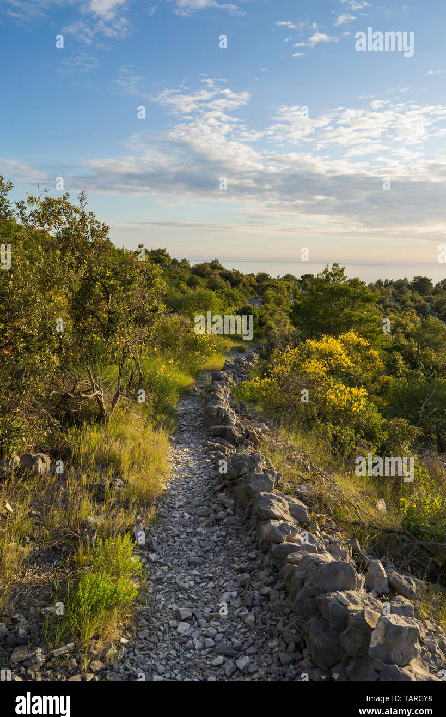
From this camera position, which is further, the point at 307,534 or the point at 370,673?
the point at 307,534

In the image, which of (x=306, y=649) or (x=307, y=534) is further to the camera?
(x=307, y=534)

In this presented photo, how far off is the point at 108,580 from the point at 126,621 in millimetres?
372

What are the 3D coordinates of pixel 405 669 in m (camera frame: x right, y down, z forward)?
(1.21, 2.06, 2.67)

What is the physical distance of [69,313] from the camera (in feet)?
22.3

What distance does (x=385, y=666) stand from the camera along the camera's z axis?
2.64 m

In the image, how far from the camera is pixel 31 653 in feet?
10.0

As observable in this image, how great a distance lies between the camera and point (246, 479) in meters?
5.63

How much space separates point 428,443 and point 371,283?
57.6 metres

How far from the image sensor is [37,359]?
5.26 m

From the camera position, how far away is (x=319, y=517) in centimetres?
527

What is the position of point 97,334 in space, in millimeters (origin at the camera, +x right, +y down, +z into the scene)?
(-2276, -438, 7213)

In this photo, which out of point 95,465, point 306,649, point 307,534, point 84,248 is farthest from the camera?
point 84,248

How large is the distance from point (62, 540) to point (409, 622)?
3.36 metres

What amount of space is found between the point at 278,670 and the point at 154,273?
6.81 m

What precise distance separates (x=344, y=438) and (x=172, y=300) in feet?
51.4

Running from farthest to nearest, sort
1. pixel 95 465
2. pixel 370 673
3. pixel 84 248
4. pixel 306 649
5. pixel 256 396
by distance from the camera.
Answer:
pixel 256 396
pixel 84 248
pixel 95 465
pixel 306 649
pixel 370 673

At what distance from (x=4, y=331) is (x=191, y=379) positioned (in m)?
7.44

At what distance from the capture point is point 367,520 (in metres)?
5.42

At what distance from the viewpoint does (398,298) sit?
51.5 metres

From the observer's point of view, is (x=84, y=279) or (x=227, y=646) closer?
(x=227, y=646)

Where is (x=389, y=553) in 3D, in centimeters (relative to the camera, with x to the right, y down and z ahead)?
(210, 245, 504)

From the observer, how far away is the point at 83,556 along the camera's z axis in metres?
3.95
